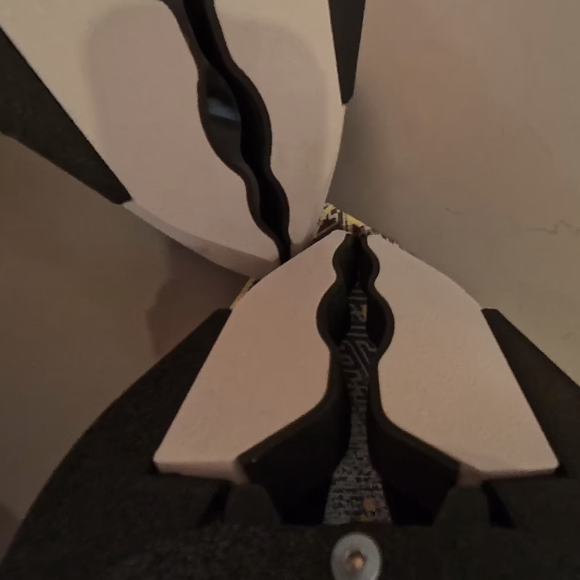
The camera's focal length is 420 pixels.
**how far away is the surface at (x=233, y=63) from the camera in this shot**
90 millimeters.

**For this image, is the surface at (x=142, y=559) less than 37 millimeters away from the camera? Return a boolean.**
False

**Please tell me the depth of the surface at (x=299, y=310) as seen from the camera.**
94 millimeters.

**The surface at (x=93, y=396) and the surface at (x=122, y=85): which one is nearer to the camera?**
The surface at (x=122, y=85).

